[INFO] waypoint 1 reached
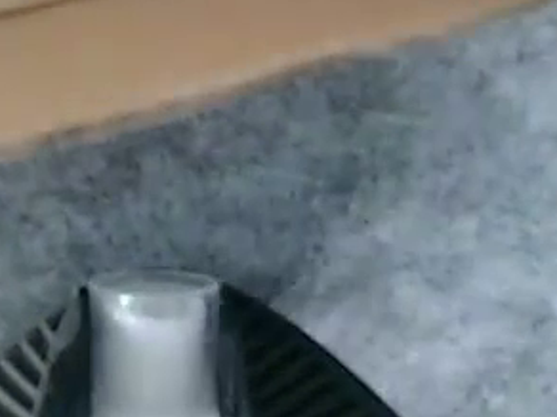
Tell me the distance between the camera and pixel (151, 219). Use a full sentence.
The range from the camera to pixel (151, 219) is 0.123 meters.
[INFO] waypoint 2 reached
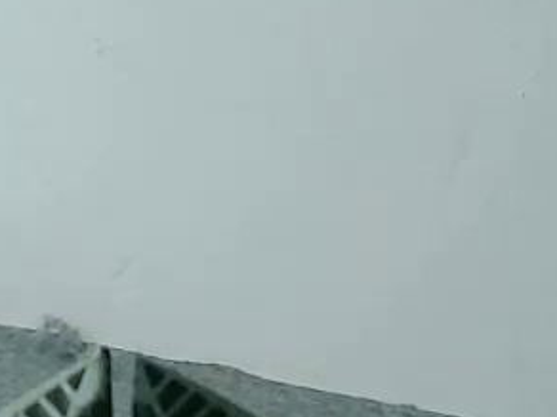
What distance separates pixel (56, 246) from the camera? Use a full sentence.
From where the picture was taken, pixel (56, 246) is about 0.501 meters away.
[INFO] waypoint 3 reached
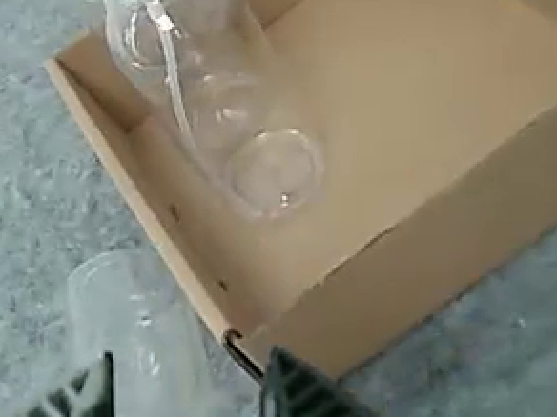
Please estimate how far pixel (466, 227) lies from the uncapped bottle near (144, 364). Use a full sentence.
The vector from pixel (466, 227) to the uncapped bottle near (144, 364) has a length of 0.118 meters.
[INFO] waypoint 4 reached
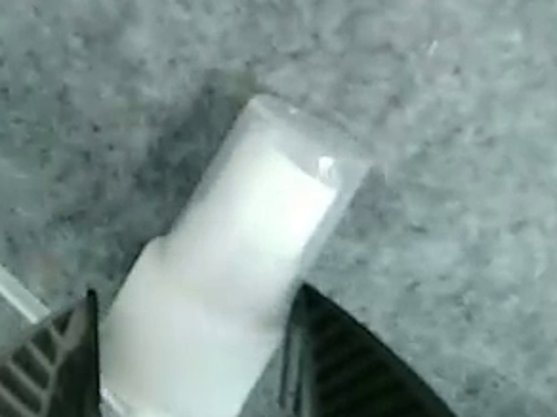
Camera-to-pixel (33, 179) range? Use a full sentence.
Looking through the camera, pixel (33, 179) is about 0.122 meters away.
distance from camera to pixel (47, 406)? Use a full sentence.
In this image, the depth of pixel (47, 406) is roughly 0.105 meters.
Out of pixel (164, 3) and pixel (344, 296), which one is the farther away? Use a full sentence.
Depth comparison of pixel (164, 3) and pixel (344, 296): the farther is pixel (344, 296).
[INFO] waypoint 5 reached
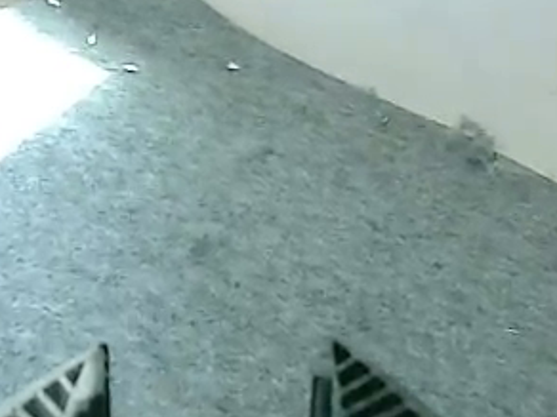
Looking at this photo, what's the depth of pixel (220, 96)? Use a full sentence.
The picture puts pixel (220, 96) at a depth of 0.515 meters.
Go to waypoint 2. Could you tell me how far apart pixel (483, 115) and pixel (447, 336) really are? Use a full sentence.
From pixel (483, 115) to pixel (447, 336) it is 0.123 meters.
